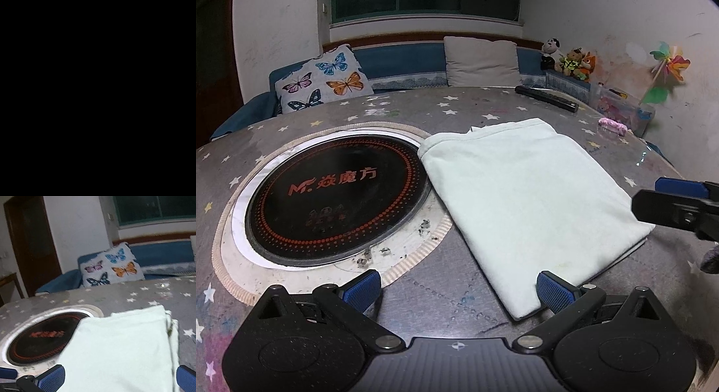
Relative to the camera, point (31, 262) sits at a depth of two hundred seventy-six centimetres.
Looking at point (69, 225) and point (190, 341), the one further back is point (69, 225).
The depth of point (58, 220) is two hundred twenty-one centimetres.
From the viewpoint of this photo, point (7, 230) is two hundred fifty-nine centimetres away.
